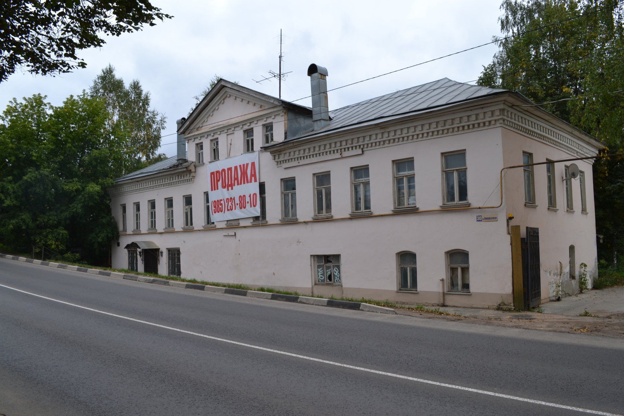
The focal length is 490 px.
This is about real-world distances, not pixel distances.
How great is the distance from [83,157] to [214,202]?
41.5 feet

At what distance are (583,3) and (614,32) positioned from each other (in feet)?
22.3

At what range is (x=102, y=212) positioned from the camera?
3133 cm

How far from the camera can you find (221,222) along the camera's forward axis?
23078 mm

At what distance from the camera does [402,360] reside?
295 inches

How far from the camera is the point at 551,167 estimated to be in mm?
17547

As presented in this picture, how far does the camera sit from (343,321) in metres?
11.4

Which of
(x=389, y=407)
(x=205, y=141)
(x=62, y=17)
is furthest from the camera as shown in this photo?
(x=205, y=141)

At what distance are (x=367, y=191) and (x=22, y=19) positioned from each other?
12298mm

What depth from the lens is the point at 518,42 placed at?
94.6ft

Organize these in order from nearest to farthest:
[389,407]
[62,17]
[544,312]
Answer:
1. [389,407]
2. [62,17]
3. [544,312]

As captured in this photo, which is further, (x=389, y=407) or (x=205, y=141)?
(x=205, y=141)

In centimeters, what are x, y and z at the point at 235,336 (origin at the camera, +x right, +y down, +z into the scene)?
(-146, 246, 938)

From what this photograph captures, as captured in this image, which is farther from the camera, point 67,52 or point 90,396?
point 67,52

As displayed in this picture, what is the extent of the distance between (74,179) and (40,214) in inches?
110

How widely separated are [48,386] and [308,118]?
53.7 feet

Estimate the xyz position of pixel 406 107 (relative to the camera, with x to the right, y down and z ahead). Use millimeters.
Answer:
(3340, -3570, 17359)

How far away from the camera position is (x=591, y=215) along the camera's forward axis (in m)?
20.8

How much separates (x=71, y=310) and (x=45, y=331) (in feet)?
8.33

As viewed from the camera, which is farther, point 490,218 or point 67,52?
point 490,218

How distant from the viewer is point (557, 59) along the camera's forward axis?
28375 mm

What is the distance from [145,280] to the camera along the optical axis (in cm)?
2120

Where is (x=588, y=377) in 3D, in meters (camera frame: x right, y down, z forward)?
(3.66, 2.24, 6.50)
